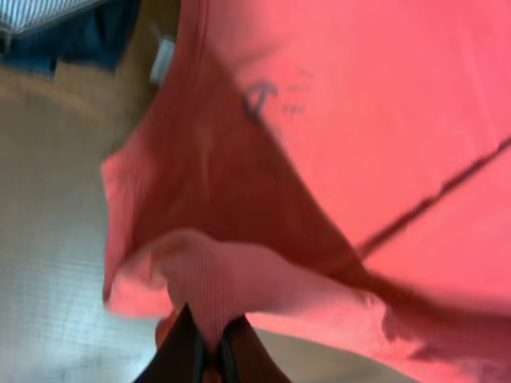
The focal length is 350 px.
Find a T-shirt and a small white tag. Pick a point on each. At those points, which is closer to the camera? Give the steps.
T-shirt: pixel (327, 180), depth ≈ 30.9 cm
Small white tag: pixel (165, 51), depth ≈ 27.2 cm
Depths: 27.2 < 30.9
Answer: small white tag
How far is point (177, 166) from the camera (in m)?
0.281
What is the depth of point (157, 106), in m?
0.271
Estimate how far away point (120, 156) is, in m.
0.266
